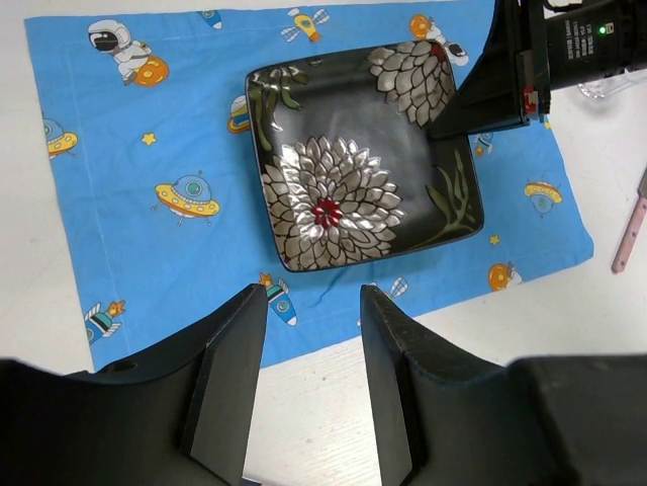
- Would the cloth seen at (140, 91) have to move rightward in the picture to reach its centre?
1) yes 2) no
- 1
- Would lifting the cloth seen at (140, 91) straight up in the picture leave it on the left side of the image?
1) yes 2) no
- 1
